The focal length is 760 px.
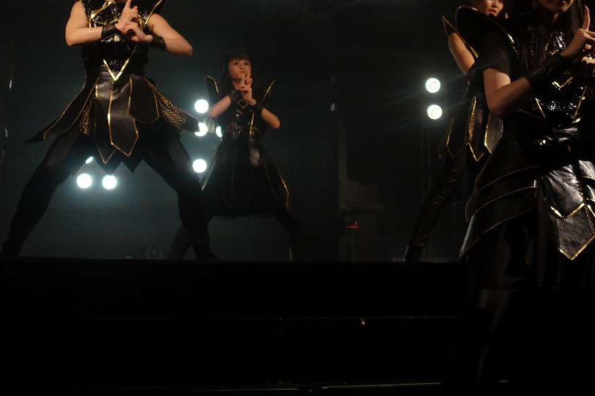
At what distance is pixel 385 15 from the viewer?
9876 mm

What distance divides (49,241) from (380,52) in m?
4.80

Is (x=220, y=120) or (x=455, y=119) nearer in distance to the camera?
(x=455, y=119)

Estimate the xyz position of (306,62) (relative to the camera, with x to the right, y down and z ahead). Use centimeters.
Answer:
(13, -182, 1018)

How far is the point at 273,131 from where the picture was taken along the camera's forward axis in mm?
10197

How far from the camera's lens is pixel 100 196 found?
958 cm

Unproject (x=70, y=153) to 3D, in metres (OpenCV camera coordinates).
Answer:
(-1.17, -0.23, 4.02)

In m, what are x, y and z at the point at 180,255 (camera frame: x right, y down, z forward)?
(-0.88, 0.44, 5.82)

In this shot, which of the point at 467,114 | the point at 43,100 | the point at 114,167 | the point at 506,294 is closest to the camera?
the point at 506,294

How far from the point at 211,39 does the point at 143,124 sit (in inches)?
238

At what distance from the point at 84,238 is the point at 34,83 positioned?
1971 mm

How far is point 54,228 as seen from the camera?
30.9ft

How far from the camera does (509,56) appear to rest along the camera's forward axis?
289 centimetres

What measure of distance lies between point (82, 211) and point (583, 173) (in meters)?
7.61

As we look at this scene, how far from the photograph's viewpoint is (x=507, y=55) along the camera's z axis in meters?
2.88

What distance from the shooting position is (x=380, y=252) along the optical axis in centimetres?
965

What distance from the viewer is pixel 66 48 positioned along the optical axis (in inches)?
377

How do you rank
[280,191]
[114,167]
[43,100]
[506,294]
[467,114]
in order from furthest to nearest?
[43,100]
[280,191]
[467,114]
[114,167]
[506,294]

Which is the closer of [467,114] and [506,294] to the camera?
[506,294]

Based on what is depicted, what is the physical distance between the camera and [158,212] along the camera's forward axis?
978 cm

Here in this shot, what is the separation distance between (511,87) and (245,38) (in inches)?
304

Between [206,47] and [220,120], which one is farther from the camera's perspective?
[206,47]

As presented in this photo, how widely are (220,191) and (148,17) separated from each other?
226cm
